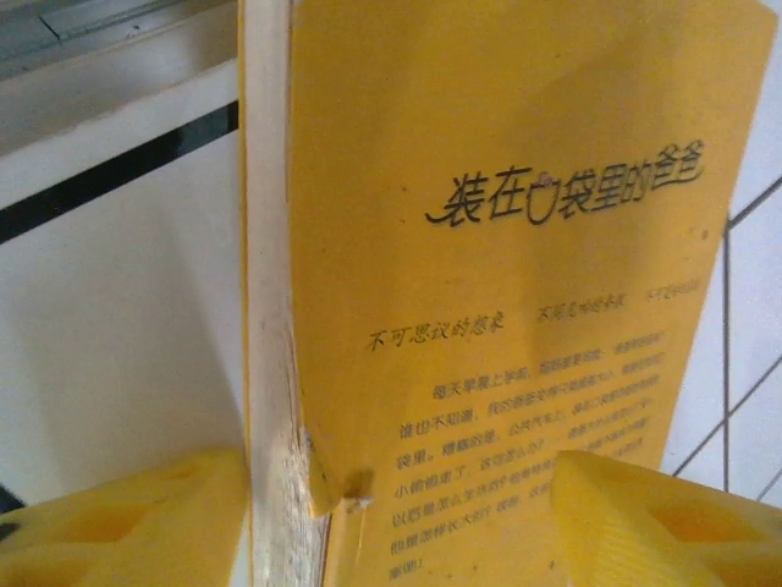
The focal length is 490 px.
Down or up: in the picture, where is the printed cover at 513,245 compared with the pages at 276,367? up
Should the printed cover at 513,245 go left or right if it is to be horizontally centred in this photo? left
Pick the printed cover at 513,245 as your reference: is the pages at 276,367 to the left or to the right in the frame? left
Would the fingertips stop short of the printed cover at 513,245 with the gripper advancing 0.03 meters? no
